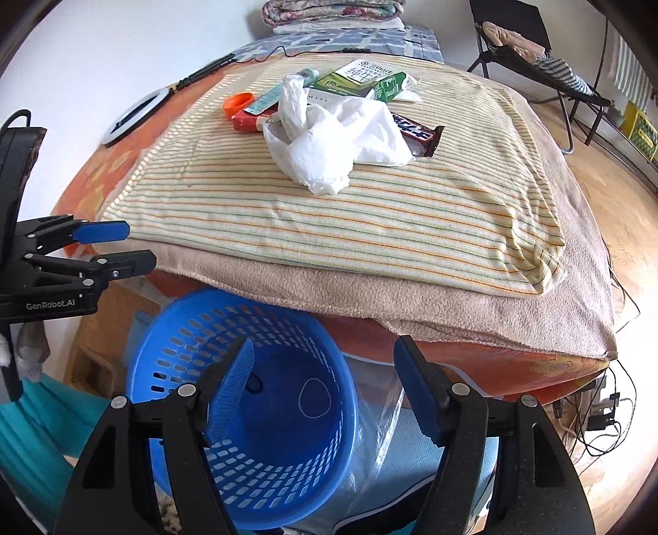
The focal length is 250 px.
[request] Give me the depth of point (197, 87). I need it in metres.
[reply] 0.477 metres
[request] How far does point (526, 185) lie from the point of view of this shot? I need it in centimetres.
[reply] 18.9 centimetres
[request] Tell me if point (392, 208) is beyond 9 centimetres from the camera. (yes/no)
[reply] yes
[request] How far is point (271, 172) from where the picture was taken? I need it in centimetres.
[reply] 22.4 centimetres
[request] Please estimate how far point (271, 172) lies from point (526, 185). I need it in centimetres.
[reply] 26.3 centimetres
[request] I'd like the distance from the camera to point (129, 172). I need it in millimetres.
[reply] 295 millimetres
